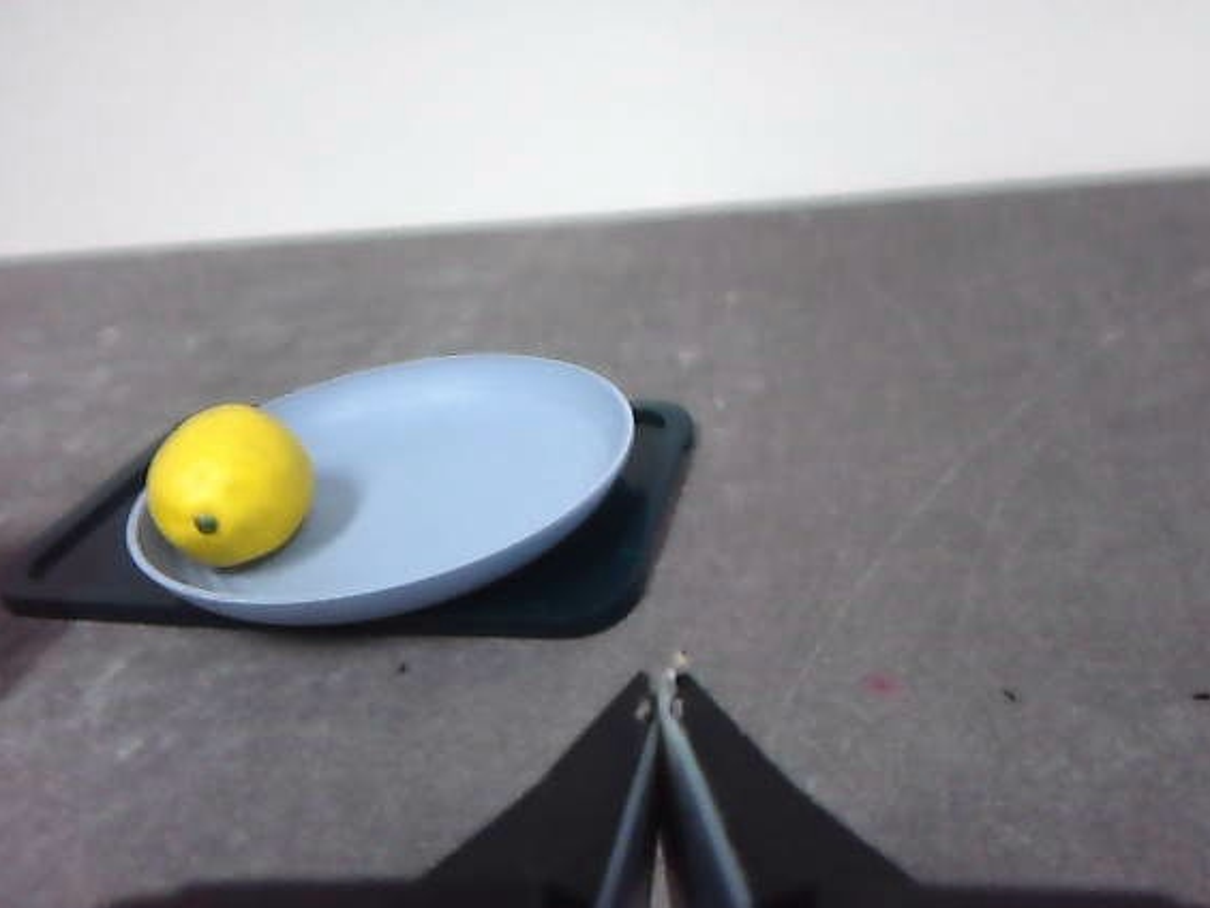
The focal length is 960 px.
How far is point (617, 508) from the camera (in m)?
0.387
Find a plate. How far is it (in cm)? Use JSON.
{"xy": [463, 459], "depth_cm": 42.6}
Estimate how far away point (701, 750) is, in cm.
10.4
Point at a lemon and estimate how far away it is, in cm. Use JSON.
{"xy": [230, 485], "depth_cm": 34.8}
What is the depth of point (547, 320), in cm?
59.0
